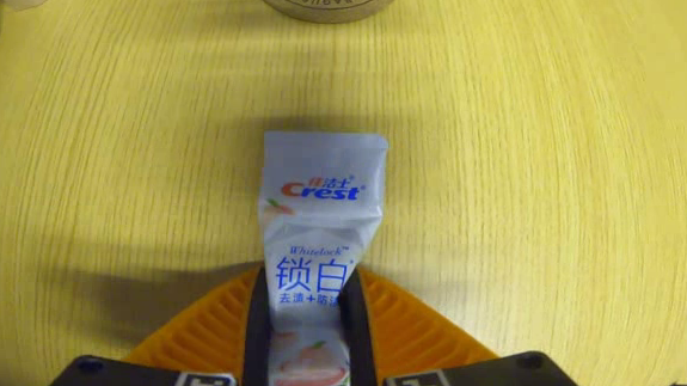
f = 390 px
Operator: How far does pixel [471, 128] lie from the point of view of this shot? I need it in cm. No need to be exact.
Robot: Approximately 18 cm.
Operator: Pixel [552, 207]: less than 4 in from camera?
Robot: Nope.
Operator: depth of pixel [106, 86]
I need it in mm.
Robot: Approximately 171 mm.
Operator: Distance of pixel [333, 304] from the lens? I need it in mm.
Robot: Approximately 134 mm.
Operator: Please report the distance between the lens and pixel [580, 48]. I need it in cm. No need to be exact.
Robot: Approximately 19 cm.
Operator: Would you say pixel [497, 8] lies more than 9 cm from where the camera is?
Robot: Yep.
